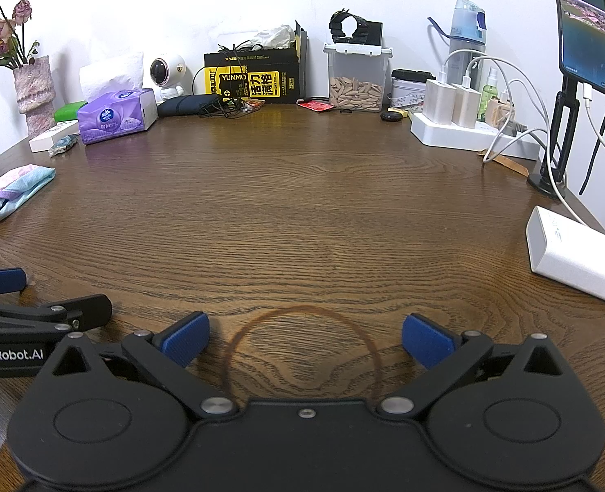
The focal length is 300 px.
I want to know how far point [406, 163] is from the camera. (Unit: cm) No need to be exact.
Around 31 cm

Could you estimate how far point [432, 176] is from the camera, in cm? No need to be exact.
Around 29 cm

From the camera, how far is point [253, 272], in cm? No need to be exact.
Around 18 cm

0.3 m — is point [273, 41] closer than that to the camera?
No

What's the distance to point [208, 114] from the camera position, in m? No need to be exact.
Around 0.49 m

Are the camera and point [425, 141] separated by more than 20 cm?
Yes

